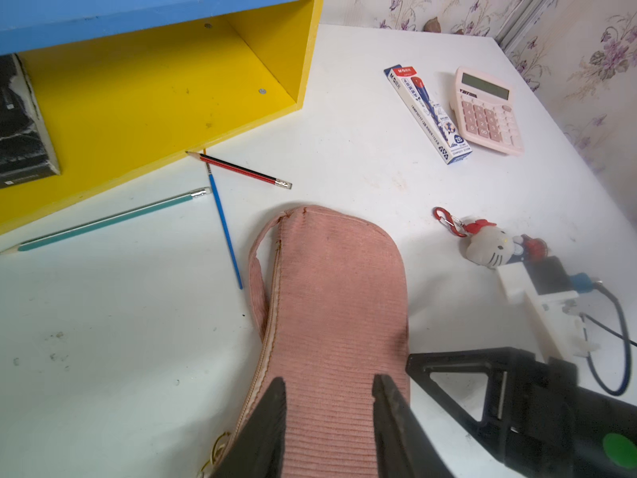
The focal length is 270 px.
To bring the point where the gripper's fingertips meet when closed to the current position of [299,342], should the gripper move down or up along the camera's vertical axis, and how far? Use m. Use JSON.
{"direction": "down", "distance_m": 0.036}

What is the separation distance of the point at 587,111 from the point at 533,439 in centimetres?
71.5

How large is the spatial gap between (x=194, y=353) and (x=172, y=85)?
288 mm

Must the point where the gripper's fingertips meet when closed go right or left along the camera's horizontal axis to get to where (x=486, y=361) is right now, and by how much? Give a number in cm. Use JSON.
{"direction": "right", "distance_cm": 11.2}

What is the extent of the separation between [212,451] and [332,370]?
108 mm

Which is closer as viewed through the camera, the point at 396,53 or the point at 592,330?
the point at 592,330

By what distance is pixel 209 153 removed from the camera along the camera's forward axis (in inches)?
12.47

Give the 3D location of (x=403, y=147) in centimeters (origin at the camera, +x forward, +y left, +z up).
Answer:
(39.4, -12.8, 12.8)

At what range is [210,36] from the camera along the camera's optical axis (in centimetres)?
37.3

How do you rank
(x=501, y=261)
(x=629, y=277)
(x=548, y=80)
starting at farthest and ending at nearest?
(x=548, y=80) → (x=629, y=277) → (x=501, y=261)

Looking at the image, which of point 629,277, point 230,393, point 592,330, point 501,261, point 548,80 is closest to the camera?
point 230,393

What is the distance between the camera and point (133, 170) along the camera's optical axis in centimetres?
28.1

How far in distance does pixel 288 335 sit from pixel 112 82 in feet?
1.072

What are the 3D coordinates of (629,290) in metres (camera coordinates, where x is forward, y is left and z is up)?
(0.390, -0.484, -0.075)

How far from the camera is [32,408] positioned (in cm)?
20.5

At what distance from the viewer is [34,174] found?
247mm

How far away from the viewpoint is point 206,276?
264mm

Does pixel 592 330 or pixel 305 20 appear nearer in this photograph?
pixel 305 20

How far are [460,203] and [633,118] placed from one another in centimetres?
46.2

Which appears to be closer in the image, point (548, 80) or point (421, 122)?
point (421, 122)

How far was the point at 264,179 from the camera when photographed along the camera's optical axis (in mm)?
314

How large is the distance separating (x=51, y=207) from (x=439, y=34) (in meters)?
0.699

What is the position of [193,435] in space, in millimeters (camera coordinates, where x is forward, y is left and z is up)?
(217, 97, -144)

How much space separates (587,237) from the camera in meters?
0.413

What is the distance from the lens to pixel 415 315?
29.4cm

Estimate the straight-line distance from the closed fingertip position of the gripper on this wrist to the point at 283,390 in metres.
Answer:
0.018

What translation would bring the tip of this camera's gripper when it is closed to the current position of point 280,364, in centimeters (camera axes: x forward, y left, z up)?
(13.4, 3.7, -5.0)
